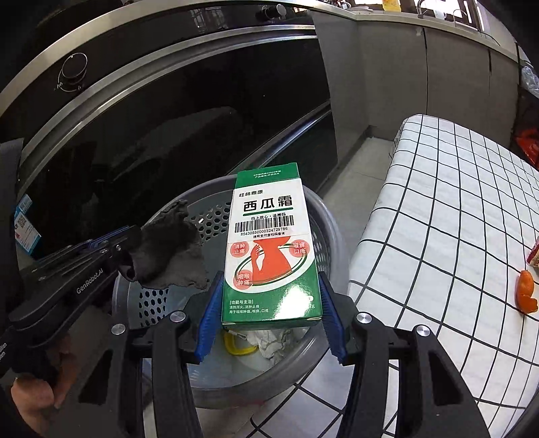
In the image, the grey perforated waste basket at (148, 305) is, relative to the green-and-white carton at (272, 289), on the left.
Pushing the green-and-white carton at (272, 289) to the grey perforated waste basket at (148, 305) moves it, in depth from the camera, farther
